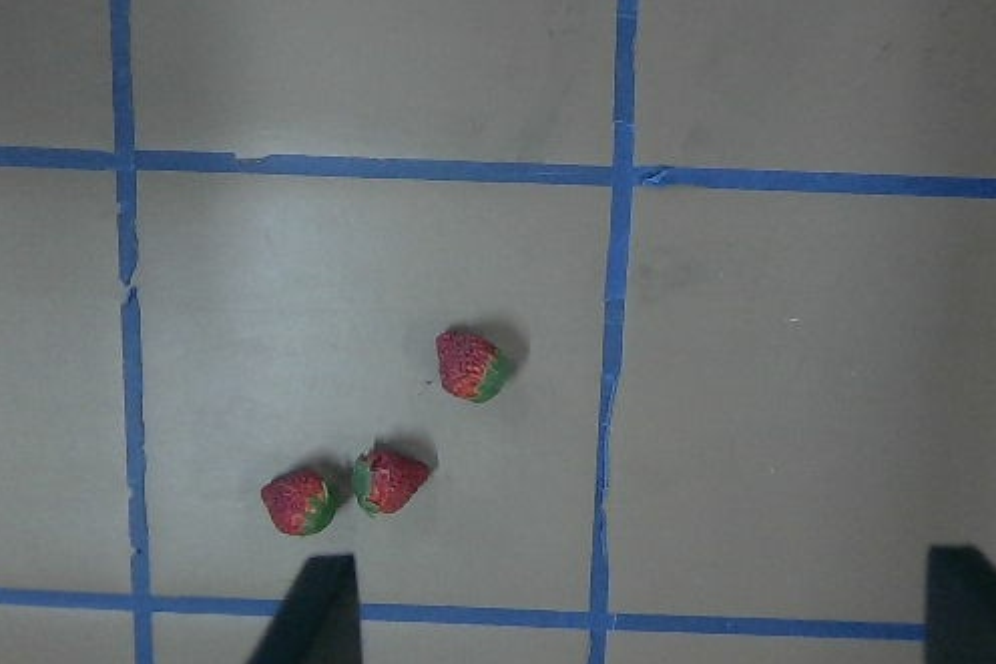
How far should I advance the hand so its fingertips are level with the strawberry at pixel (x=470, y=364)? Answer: 0.28 meters
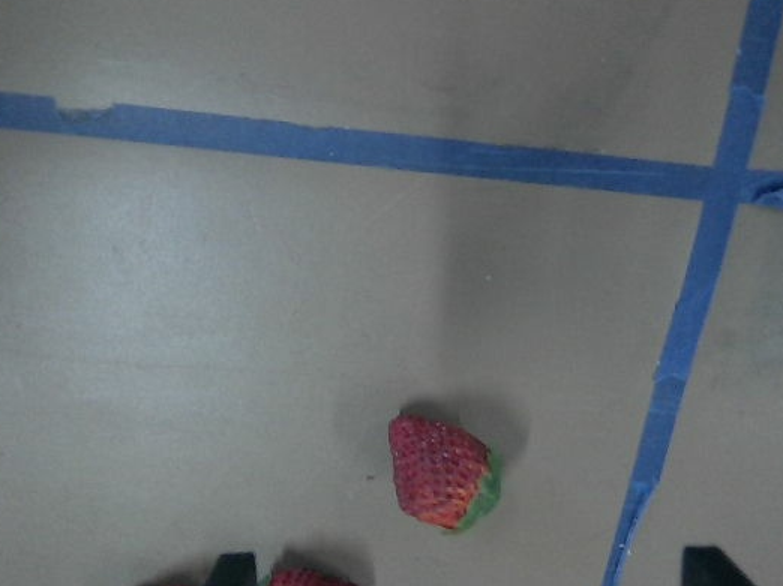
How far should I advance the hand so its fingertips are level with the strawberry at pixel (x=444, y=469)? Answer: 0.05 meters
